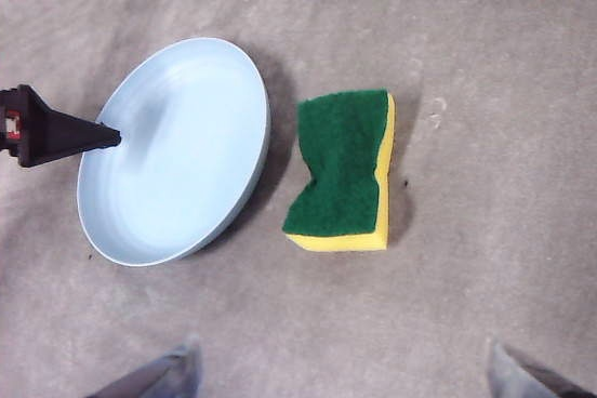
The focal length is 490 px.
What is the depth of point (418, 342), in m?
0.295
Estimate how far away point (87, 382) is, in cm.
41.2
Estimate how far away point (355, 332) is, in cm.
31.5
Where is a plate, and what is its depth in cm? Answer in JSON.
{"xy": [158, 195], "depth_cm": 42.2}
